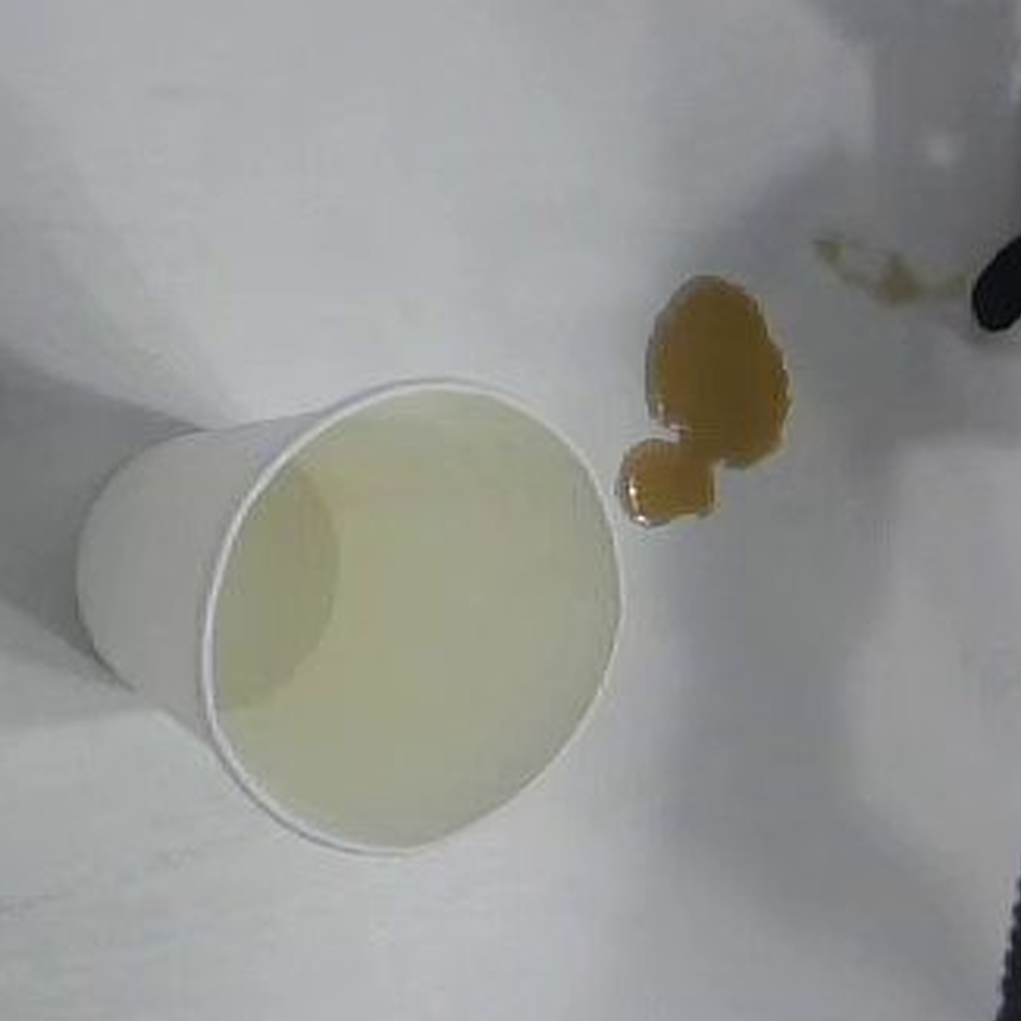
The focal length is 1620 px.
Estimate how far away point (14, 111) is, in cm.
27.3
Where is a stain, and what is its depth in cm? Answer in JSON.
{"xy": [718, 389], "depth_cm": 36.6}
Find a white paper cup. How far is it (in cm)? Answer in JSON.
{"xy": [364, 593], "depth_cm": 31.5}
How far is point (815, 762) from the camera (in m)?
0.392
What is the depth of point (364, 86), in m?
0.311
